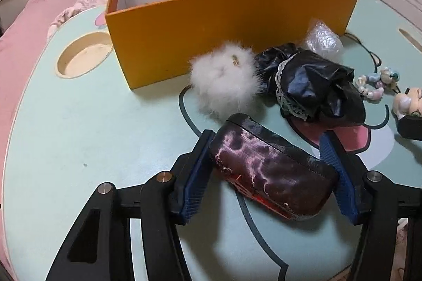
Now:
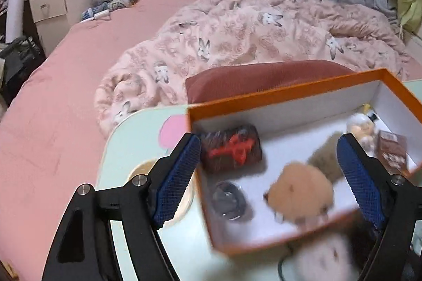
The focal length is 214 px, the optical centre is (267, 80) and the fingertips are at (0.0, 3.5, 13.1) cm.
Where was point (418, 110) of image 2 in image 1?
out of view
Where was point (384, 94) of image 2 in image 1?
out of view
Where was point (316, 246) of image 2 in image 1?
[214, 53]
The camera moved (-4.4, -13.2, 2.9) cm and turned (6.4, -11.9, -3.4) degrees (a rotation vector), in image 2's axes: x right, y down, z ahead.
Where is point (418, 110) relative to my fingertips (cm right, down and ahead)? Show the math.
In image 1: out of view, so can't triangulate
Depth ≈ 20.0 cm
Right of the camera ≈ 17.4 cm
Down from the camera ≈ 3.5 cm
Offset = (right, down, depth) - fingertips = (17.4, 3.5, 20.0) - (0.0, 3.5, 13.1) = (17.4, 0.0, 6.9) cm
If I closed now, would that point be between the fingertips? no
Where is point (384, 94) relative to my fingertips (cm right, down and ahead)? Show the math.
In image 1: out of view, so can't triangulate
Depth ≈ 25.2 cm
Right of the camera ≈ 15.5 cm
Down from the camera ≈ 1.9 cm
Offset = (right, down, depth) - fingertips = (15.5, 1.9, 25.2) - (0.0, 3.5, 13.1) = (15.5, -1.6, 12.1) cm
If I closed now, would that point be between the fingertips? no
